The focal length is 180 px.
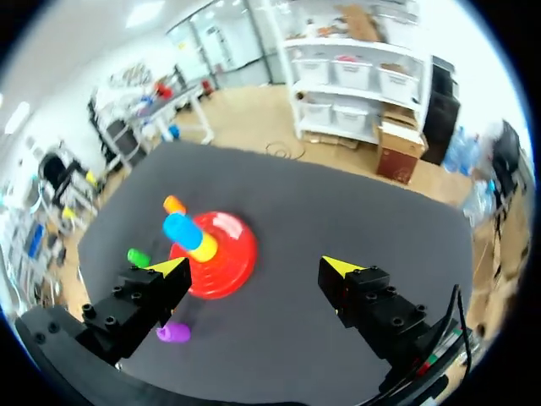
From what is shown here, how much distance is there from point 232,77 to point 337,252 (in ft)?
14.24

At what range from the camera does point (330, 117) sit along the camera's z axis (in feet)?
4.79

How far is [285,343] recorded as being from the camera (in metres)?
0.20

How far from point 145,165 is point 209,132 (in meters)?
1.62

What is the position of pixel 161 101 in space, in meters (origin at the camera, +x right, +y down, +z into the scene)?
(-1.089, -1.065, 1.534)

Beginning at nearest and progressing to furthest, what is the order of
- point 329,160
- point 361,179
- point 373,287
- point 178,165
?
point 373,287
point 361,179
point 178,165
point 329,160

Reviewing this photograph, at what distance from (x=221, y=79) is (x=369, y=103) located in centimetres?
361.5

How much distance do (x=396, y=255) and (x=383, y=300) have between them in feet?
0.84

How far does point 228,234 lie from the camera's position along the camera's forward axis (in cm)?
31.6

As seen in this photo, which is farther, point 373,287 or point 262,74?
point 262,74

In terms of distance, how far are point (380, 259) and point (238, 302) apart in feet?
0.81

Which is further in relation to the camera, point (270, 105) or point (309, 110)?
point (270, 105)

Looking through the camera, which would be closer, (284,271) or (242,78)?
(284,271)

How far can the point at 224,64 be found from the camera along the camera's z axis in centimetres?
320.0

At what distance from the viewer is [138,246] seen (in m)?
0.38

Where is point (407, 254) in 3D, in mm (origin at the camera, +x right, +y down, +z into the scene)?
(257, 99, 225)

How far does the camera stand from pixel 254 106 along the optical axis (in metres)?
2.52

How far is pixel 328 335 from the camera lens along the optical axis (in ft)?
0.63

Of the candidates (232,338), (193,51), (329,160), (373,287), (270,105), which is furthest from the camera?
(193,51)

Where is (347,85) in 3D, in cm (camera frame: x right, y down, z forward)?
(68.7, -90.4, 110.1)

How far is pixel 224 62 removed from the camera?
315.3cm

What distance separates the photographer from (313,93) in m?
1.44

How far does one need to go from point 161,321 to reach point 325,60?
1.59m
